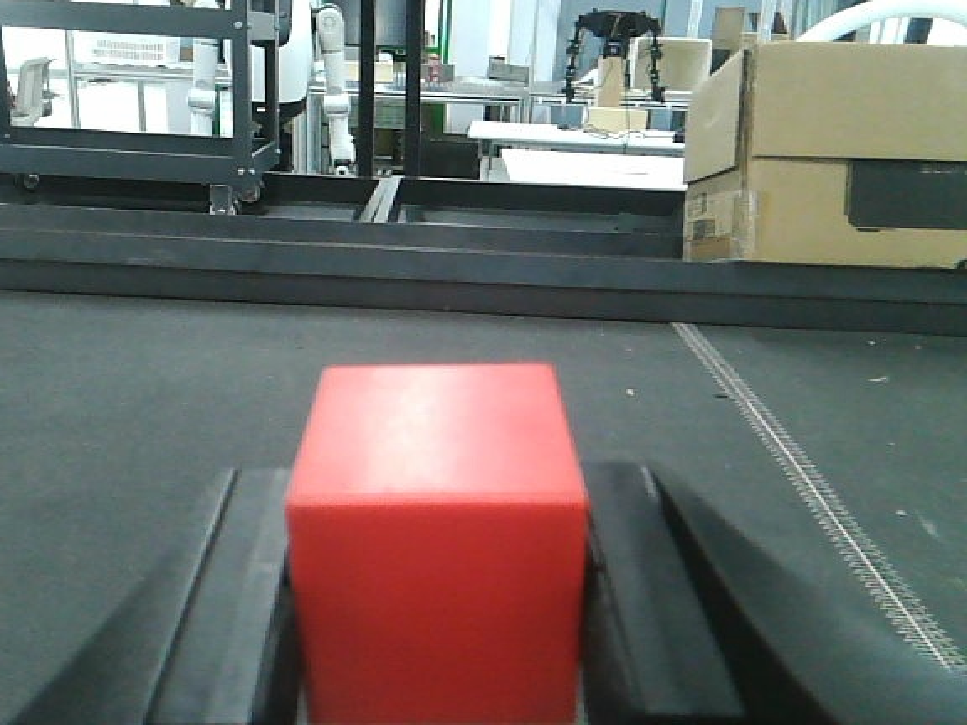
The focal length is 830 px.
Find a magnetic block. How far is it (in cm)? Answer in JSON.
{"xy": [439, 574], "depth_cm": 8.7}
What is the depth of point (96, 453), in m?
0.664
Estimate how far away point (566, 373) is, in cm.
85.1
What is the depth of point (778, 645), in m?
0.071
